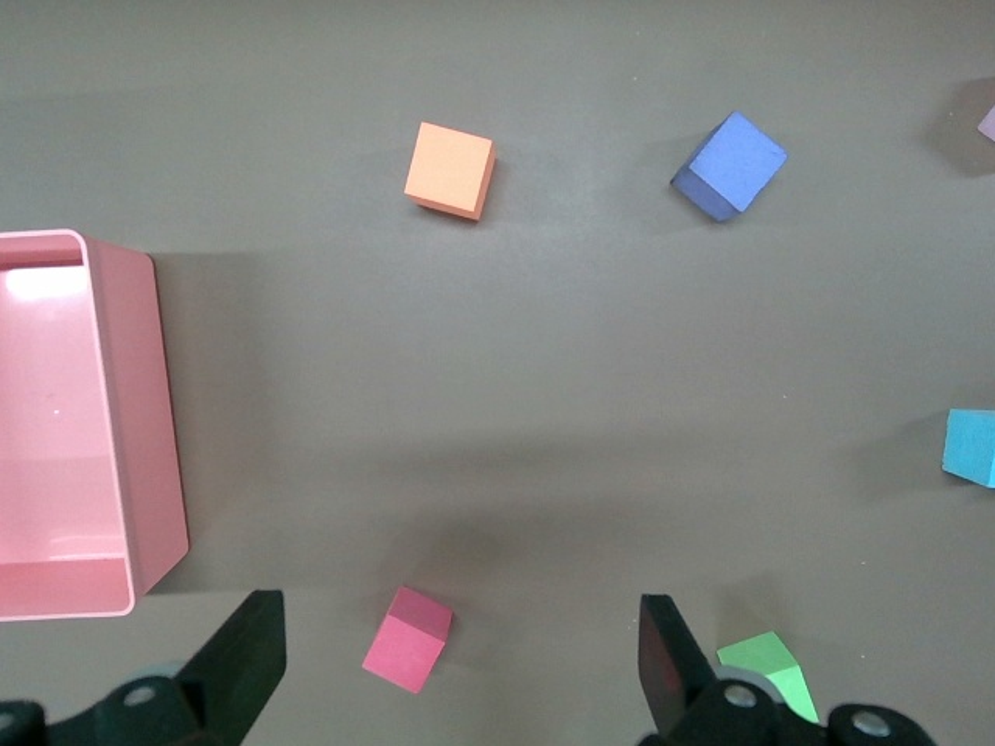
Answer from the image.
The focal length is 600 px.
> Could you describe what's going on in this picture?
Several coloured blocks are scattered across a plain, flat surface, with an open bin at the left edge. Two dark gripper fingers reach in from the bottom of the view, and neither appears to be holding anything.
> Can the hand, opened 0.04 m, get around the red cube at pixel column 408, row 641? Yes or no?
No
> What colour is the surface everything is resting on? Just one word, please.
Grey
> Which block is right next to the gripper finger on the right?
The green block
